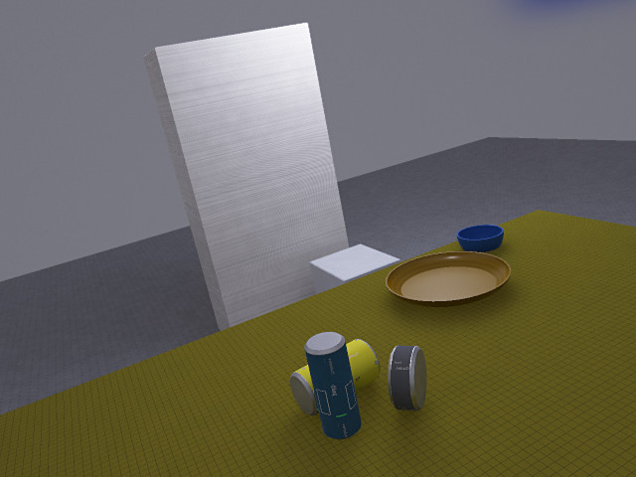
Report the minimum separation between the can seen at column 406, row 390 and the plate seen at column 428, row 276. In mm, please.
Approx. 210 mm.

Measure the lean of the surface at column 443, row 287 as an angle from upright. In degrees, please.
Approx. 90°.

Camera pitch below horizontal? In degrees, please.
Approx. 17°.

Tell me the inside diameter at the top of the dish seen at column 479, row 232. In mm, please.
Approx. 98 mm.

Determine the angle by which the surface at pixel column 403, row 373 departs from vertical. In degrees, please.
Approx. 42°.

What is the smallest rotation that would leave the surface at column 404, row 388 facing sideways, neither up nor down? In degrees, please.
Approx. 16°.

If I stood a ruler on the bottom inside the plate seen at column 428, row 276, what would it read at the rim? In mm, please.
Approx. 24 mm.

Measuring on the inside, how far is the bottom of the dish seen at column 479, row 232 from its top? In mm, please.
Approx. 30 mm.

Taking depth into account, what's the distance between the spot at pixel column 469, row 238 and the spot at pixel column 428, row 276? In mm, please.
Approx. 229 mm.

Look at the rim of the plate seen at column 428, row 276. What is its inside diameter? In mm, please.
Approx. 236 mm.

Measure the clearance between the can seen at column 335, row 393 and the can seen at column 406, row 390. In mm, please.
Approx. 43 mm.

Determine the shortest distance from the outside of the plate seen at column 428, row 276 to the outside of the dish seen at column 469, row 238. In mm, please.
Approx. 63 mm.

